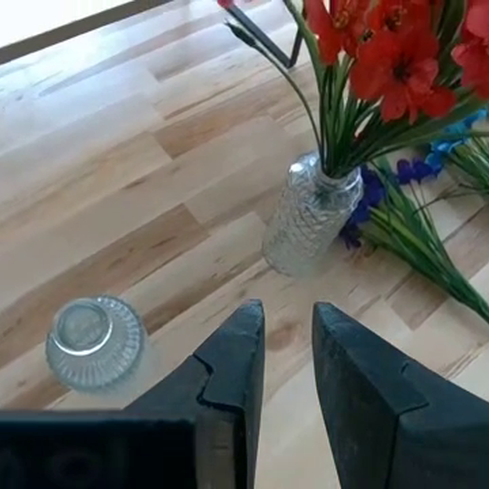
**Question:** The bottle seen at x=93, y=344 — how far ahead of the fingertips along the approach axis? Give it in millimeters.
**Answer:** About 118 millimeters along the axis.

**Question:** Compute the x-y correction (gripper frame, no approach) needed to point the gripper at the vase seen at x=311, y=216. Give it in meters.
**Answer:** Go 0.028 meters to the right and 0.025 meters down.

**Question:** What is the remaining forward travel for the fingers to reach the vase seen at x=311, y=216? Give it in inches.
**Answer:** Still 7.3 inches.

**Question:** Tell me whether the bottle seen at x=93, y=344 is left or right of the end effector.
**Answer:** Left, that's it.

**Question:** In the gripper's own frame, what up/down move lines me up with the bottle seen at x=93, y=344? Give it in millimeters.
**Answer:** It's 81 millimeters down.

